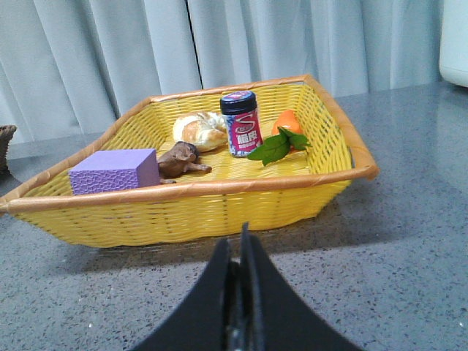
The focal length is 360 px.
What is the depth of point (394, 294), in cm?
22.8
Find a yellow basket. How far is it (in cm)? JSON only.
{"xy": [285, 191], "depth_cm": 25.8}
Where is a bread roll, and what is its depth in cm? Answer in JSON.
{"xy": [200, 128], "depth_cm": 49.6}
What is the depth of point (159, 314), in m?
0.245
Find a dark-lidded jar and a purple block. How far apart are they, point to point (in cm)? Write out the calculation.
Dark-lidded jar: at (239, 110), depth ≈ 45.1 cm
Purple block: at (112, 170), depth ≈ 30.8 cm
Offset in the image plane ≈ 13.3 cm
Depth offset = 45.1 - 30.8 = 14.3 cm
Distance = sqrt(offset in the image plane^2 + depth offset^2) = sqrt(13.3^2 + 14.3^2) = 19.5 cm
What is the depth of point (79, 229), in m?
0.287
